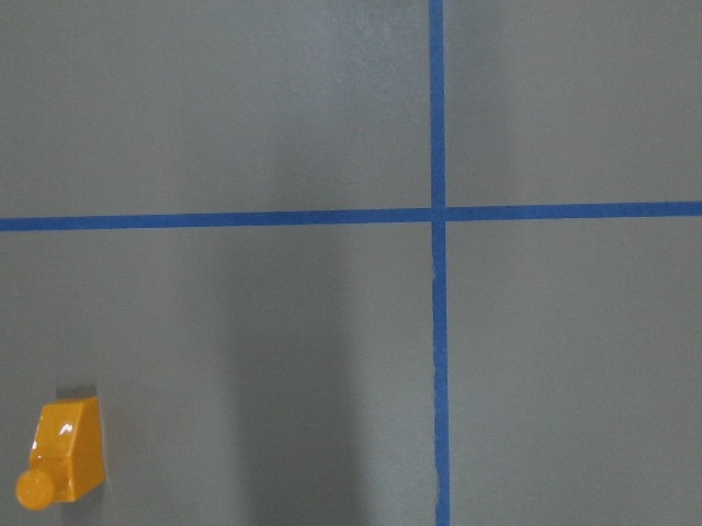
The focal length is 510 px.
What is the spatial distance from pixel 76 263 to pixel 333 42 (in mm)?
253

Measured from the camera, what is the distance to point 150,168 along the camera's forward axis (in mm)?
378

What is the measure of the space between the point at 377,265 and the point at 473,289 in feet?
0.23

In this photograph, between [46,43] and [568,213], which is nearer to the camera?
[568,213]

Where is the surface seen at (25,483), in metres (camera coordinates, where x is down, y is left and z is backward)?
(0.143, 0.209, -0.323)

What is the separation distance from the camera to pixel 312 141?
1.211 ft

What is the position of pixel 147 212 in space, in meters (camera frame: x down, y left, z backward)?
(-0.037, 0.153, -0.378)

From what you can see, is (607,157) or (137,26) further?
(137,26)

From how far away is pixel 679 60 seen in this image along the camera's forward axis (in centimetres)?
35.0

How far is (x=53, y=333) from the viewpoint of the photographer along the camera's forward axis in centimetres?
38.3

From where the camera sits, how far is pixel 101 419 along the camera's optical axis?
379mm

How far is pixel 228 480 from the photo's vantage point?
37.2 centimetres

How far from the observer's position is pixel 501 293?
358 millimetres

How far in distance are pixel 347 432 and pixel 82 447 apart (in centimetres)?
18.6

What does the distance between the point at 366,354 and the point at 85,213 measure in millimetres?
236

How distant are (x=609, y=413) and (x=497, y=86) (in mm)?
243

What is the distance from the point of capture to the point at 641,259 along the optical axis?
35.1 cm

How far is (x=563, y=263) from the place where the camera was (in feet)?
1.17

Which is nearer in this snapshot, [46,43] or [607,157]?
[607,157]

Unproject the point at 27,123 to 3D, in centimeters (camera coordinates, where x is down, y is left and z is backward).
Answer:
(-10.6, 24.8, -38.6)

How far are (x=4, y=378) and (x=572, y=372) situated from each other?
1.377 feet
